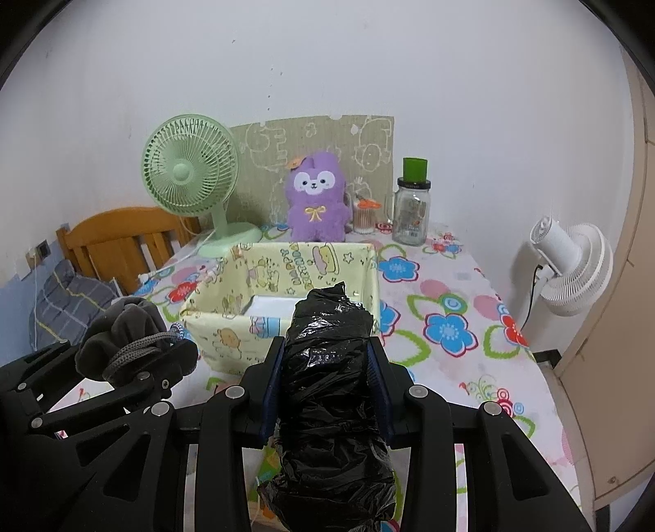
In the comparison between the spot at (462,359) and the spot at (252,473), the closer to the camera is the spot at (252,473).
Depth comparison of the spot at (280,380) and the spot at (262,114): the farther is the spot at (262,114).
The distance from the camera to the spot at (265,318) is 20.6cm.
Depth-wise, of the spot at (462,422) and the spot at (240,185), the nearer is the spot at (462,422).
